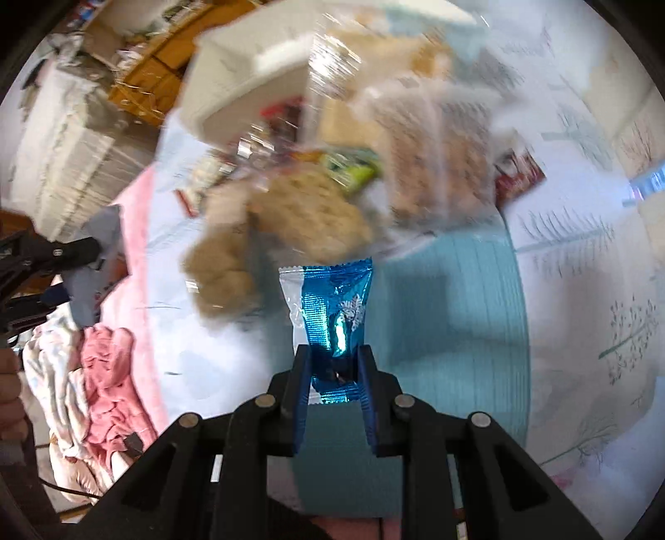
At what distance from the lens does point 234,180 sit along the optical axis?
0.785 feet

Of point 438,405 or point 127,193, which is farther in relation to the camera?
point 127,193

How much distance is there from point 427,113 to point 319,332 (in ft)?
0.452

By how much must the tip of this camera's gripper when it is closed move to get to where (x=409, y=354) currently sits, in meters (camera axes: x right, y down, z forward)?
(0.057, 0.016, 0.055)

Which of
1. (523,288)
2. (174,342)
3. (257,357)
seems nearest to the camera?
(523,288)

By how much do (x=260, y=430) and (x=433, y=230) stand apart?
0.180m

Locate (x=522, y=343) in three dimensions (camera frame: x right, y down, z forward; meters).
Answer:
(0.149, 0.046, 0.157)

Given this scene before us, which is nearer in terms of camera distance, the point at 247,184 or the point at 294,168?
the point at 294,168

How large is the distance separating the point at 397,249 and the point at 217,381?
22.2cm

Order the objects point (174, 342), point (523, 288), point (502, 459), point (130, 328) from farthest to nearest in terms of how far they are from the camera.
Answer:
point (130, 328) → point (174, 342) → point (523, 288) → point (502, 459)

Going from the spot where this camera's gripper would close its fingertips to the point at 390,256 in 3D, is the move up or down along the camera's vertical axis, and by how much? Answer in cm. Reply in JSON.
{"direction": "up", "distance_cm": 6.0}

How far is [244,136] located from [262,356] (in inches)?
8.70

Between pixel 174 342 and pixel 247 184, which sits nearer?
pixel 247 184

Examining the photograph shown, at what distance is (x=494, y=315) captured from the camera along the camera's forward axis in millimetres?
167

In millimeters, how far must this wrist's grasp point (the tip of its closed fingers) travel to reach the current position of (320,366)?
15

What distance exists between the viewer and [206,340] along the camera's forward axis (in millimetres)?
245

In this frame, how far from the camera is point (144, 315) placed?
48.5 cm

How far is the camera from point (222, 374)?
0.773 ft

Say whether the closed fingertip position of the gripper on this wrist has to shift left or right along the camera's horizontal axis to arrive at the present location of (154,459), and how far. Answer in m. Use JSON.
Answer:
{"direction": "left", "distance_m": 0.052}

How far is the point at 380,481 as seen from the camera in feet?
0.582

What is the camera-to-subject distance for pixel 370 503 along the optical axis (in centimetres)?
17.6

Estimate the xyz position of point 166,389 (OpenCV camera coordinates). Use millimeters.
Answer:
(-224, 138, 266)

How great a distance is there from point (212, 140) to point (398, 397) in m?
0.282

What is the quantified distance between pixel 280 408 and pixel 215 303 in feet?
0.496

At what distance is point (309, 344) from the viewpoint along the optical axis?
4.59 inches

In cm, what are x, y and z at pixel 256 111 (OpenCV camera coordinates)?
(-7.5, -16.9, 19.6)

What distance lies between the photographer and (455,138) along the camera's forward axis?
11.9 cm
